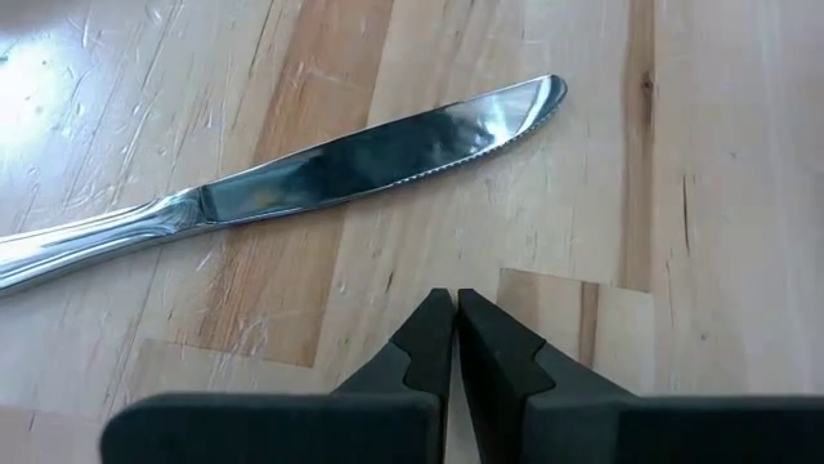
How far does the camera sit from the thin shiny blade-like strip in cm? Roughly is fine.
About 11 cm.
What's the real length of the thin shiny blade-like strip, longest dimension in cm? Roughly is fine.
10 cm, roughly.
